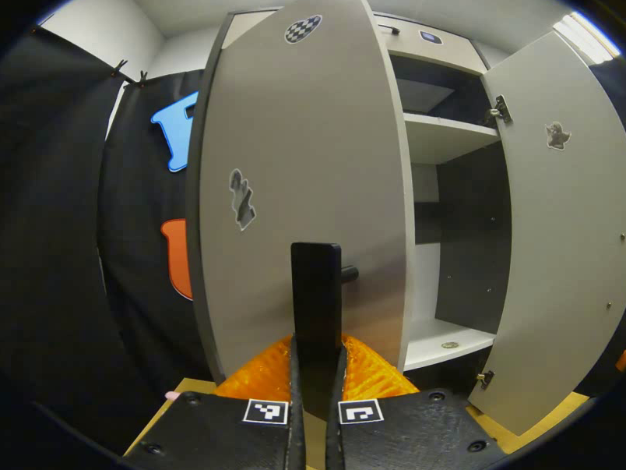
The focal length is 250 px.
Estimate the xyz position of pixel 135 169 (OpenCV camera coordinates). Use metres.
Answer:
(-0.610, -0.246, 0.664)

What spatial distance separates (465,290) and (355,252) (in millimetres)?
492

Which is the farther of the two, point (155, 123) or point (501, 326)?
point (155, 123)

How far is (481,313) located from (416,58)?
57.4 centimetres

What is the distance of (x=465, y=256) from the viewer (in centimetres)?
48.9

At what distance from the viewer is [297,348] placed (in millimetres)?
113

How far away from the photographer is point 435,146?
411mm

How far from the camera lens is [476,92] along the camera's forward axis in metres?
0.33

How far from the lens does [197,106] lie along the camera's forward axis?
26.5 cm

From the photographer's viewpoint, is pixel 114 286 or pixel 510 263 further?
pixel 114 286

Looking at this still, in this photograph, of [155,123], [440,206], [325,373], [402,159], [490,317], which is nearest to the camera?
[325,373]

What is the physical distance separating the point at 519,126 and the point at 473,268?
0.34 metres

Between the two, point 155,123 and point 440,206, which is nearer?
point 440,206

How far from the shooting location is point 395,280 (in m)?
0.13

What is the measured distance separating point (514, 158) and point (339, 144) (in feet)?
1.14

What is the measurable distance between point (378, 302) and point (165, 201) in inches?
30.90

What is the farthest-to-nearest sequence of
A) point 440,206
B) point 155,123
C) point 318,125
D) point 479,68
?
point 155,123 → point 440,206 → point 479,68 → point 318,125

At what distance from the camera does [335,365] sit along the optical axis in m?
0.10

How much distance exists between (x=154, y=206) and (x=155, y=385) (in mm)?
779

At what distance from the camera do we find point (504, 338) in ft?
1.04

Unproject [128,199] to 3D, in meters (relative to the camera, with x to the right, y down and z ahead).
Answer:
(-0.613, -0.128, 0.655)

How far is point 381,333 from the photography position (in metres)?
0.14

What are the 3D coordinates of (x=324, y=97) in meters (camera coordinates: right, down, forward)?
(0.007, -0.112, 0.155)
